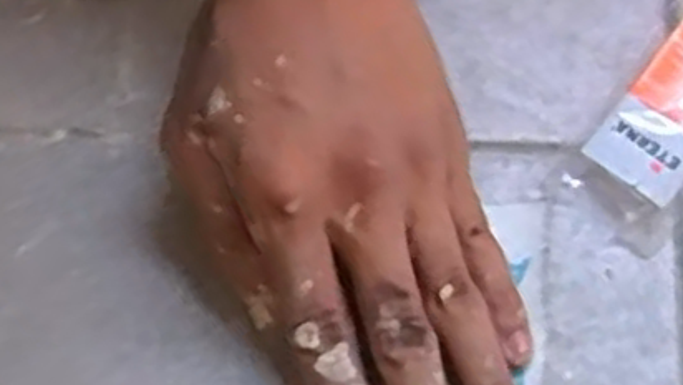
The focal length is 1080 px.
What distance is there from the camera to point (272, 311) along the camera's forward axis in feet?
1.120

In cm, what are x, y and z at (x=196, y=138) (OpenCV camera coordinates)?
(-4.2, -1.6, 33.1)

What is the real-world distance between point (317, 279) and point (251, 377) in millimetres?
46

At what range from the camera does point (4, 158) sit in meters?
0.389

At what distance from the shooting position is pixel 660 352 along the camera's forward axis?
33.7 centimetres

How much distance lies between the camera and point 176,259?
36.4cm

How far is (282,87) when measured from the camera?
1.054 ft

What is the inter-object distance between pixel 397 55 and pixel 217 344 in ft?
0.351

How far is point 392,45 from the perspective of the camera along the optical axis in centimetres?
33.7

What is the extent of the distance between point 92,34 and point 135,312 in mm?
110

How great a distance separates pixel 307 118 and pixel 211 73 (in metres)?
0.034

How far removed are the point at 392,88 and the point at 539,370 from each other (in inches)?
3.92

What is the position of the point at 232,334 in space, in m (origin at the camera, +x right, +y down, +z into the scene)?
(-0.033, 0.045, 0.352)

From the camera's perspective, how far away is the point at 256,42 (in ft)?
1.063

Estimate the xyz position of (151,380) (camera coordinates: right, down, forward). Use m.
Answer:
(-0.058, 0.059, 0.350)

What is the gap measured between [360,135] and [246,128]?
0.032 meters

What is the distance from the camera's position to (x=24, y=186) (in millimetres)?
385

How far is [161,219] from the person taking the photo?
14.56 inches
